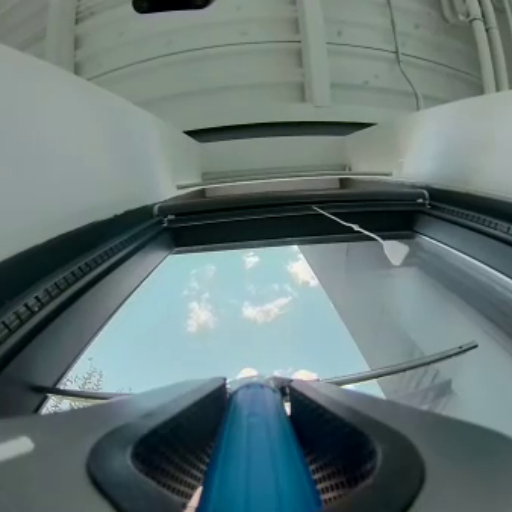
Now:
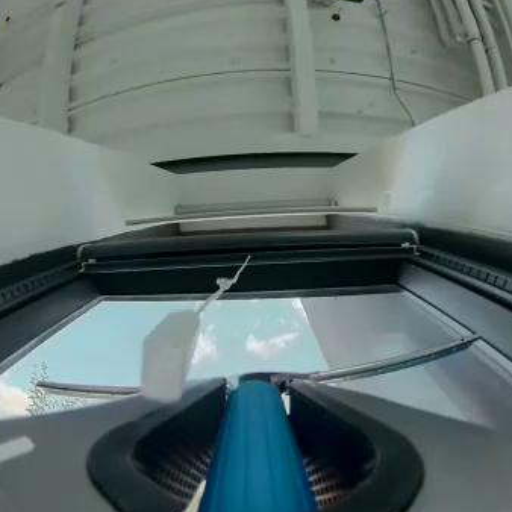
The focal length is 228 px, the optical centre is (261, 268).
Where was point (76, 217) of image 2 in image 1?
[147, 180]
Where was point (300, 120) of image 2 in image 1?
[313, 91]
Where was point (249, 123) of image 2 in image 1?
[262, 93]
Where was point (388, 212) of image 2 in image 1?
[401, 177]
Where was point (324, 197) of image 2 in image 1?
[339, 163]
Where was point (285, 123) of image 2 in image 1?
[297, 93]
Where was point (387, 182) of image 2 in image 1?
[401, 153]
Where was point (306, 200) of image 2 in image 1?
[323, 166]
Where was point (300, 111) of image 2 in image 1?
[313, 82]
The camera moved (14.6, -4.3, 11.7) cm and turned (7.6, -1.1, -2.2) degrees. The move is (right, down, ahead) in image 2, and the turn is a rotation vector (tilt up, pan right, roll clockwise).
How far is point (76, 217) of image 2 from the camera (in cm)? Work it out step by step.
Same point in image 1: (147, 180)
Lens distortion: too large to triangulate
Depth: about 41.9 cm
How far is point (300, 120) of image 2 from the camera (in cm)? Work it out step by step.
Same point in image 1: (313, 91)
Lens distortion: too large to triangulate
Depth: about 110.6 cm
